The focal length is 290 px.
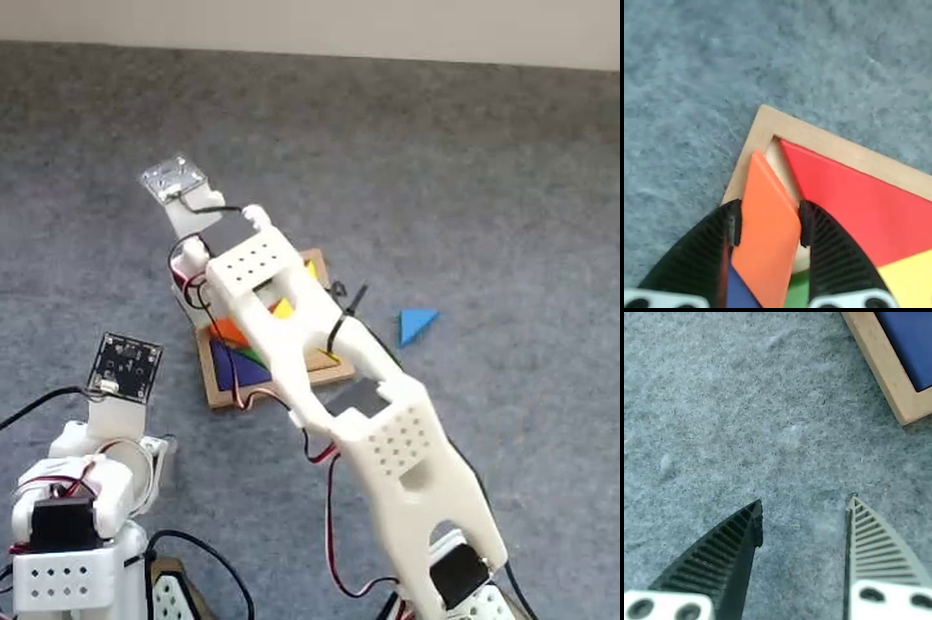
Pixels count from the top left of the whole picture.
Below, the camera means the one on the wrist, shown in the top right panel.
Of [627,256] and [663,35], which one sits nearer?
[663,35]

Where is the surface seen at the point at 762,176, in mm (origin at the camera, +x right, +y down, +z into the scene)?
(-6, 9, 114)

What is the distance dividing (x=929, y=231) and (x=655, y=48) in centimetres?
13.9

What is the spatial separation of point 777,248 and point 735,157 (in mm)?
43

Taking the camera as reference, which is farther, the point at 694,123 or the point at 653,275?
the point at 694,123

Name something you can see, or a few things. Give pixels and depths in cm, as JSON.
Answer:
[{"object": "wooden tray", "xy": [859, 154], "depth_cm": 11.7}, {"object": "red triangle", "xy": [871, 198], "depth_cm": 12.1}]

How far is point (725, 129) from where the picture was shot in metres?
0.127

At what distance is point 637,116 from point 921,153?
0.125 meters

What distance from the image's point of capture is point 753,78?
122mm

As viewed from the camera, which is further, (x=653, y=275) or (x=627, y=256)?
(x=627, y=256)

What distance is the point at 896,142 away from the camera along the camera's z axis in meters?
0.126

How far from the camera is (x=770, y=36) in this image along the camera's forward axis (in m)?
0.119

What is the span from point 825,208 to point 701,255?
0.181ft

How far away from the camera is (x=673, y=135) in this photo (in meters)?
0.128

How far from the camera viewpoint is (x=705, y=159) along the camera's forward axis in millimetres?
130

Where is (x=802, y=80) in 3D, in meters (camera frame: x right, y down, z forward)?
(0.010, -0.031, 0.122)

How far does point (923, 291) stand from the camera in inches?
5.06

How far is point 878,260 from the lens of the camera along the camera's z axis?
0.414 ft
